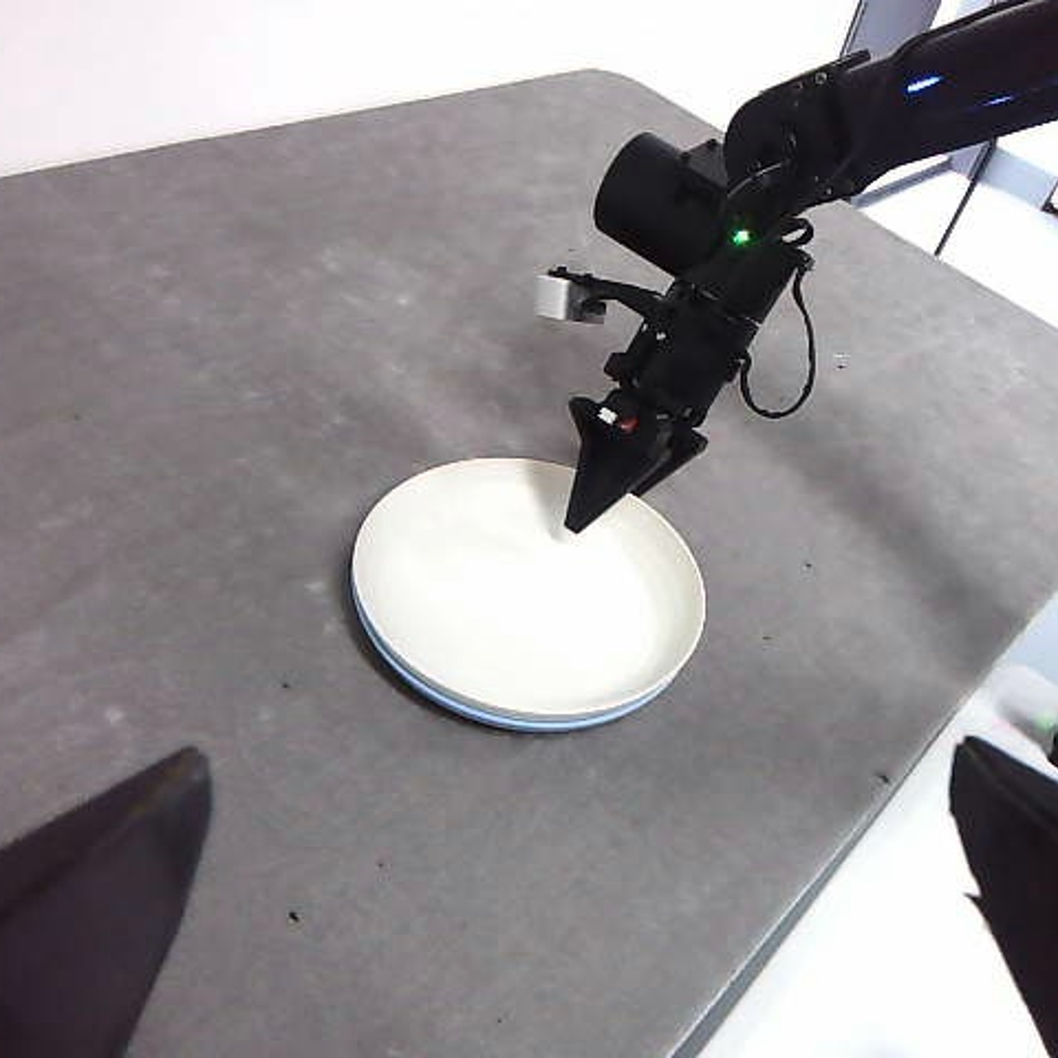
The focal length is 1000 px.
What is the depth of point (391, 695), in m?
0.528
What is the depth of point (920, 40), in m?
0.458
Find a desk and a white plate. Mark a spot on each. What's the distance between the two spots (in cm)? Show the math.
Desk: pixel (126, 397), depth ≈ 64.3 cm
White plate: pixel (505, 596), depth ≈ 58.5 cm
Offset in the image plane ≈ 27.6 cm
Depth offset = 64.3 - 58.5 = 5.8 cm
Total distance = √(offset in the image plane² + depth offset²) = √(27.6² + 5.8²) = 28.2 cm
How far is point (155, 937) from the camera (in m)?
0.110
